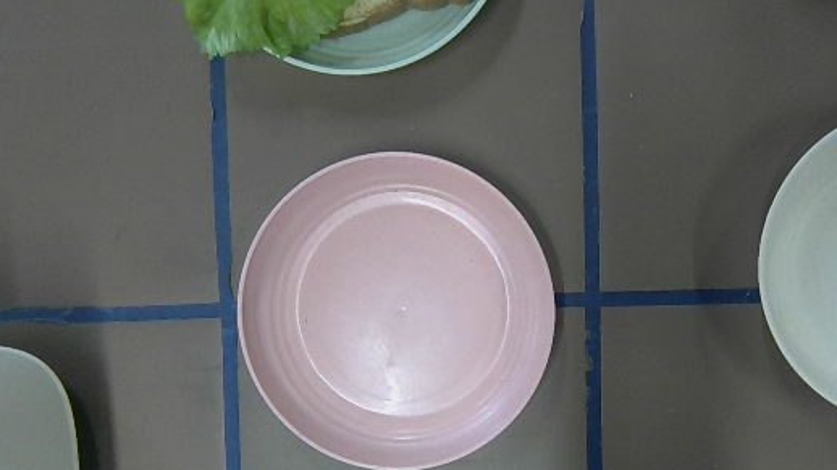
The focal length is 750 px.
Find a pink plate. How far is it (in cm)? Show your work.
Location: (396, 309)
Endpoints: (239, 311), (556, 311)
Apparent size = 556 - 239 = 317 px
Real size: about 20.3 cm
Distance = focal length * real size / apparent size = 750 * 20.3 / 317 = 48.0 cm
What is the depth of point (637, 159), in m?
0.491
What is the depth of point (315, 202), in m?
0.481
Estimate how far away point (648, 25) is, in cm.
48.7
